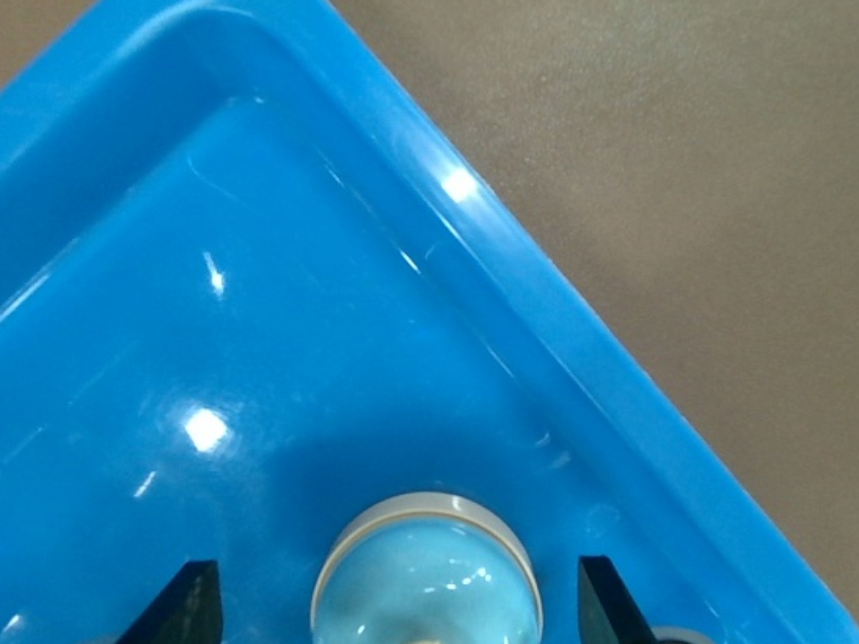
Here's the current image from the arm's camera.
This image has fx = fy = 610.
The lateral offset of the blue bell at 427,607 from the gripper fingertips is 0.8 cm right.
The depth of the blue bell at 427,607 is 14.4 cm.
